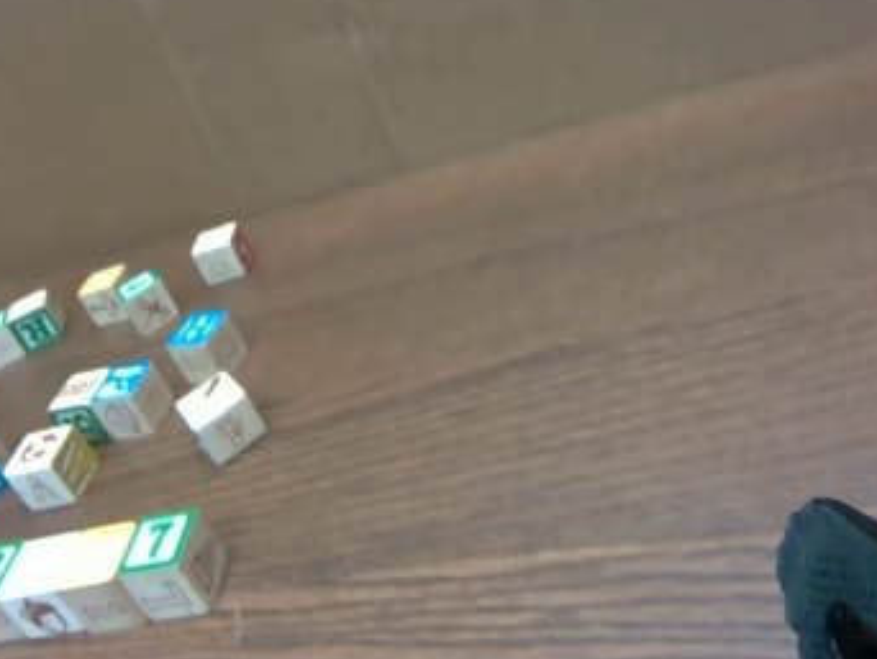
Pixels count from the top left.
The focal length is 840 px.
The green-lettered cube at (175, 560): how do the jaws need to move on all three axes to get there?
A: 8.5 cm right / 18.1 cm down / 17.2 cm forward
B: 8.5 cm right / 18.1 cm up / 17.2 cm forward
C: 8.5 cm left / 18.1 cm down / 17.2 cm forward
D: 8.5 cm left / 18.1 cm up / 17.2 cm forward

C: 8.5 cm left / 18.1 cm down / 17.2 cm forward

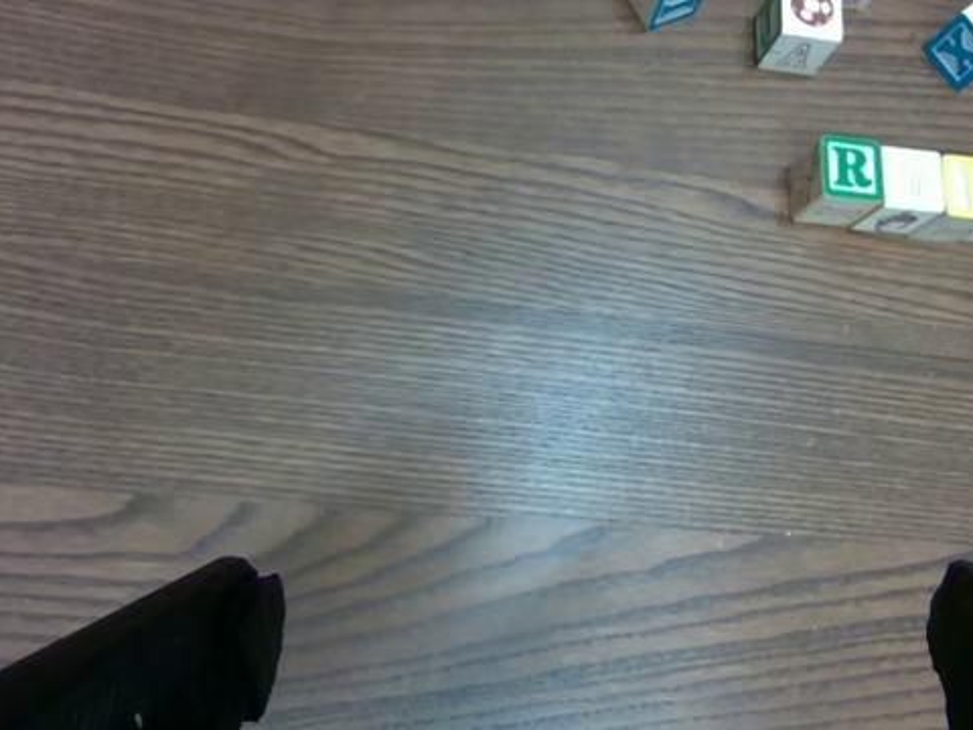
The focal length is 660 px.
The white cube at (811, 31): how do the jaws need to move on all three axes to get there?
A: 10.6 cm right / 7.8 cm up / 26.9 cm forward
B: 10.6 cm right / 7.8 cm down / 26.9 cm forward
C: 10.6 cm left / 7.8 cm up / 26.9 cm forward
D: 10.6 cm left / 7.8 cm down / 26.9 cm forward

A: 10.6 cm right / 7.8 cm up / 26.9 cm forward

